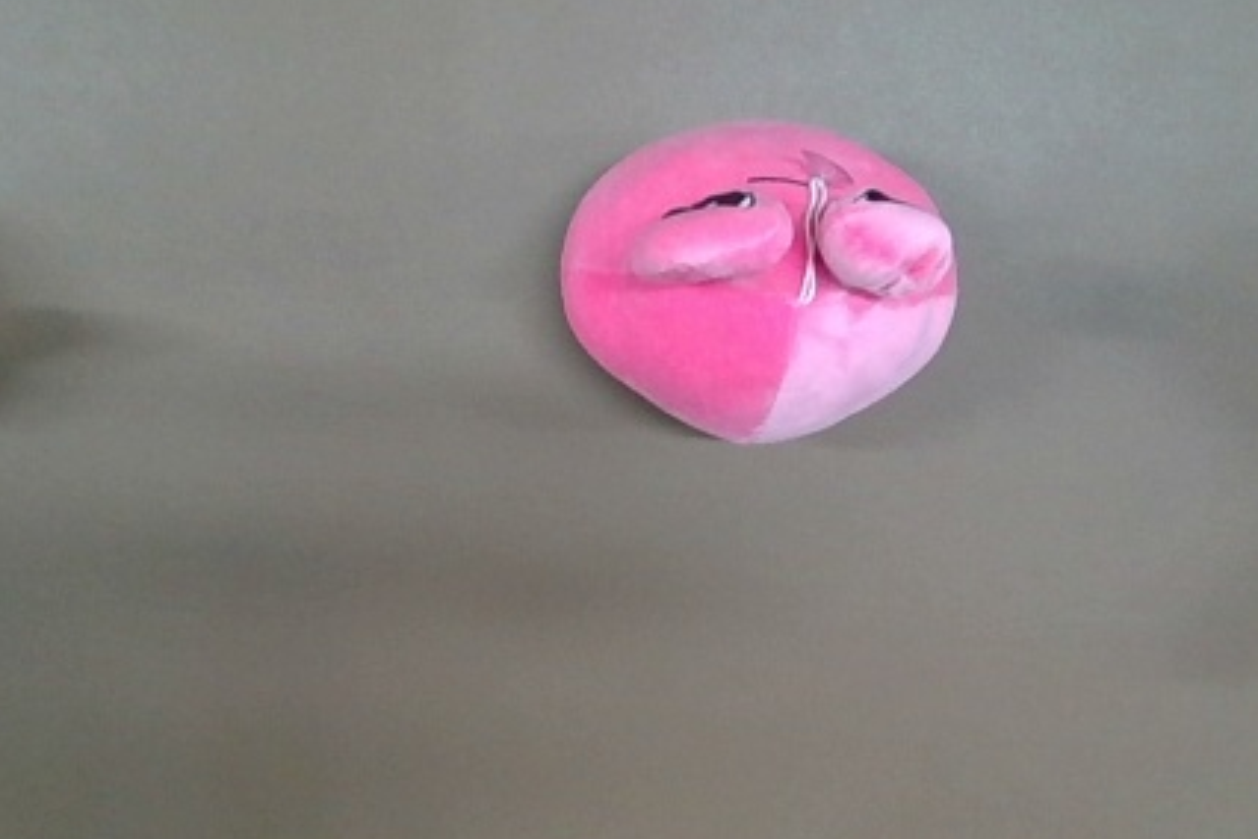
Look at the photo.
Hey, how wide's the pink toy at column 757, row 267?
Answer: 17.8 cm
